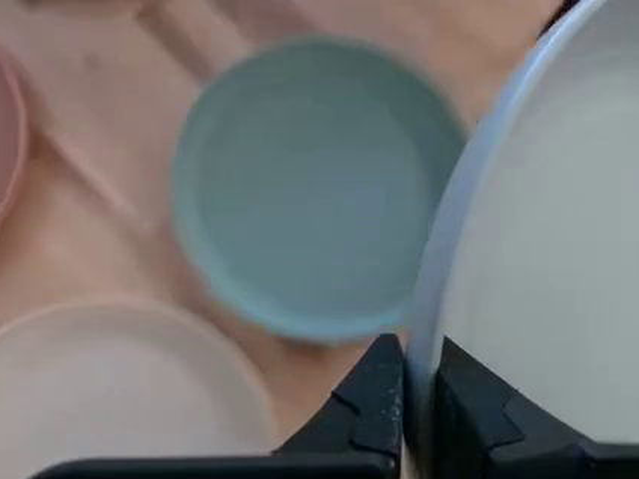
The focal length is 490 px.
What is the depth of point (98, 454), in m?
0.274
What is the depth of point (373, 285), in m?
0.306
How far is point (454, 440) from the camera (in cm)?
7.4
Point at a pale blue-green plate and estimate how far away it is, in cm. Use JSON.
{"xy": [320, 145], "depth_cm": 31.3}
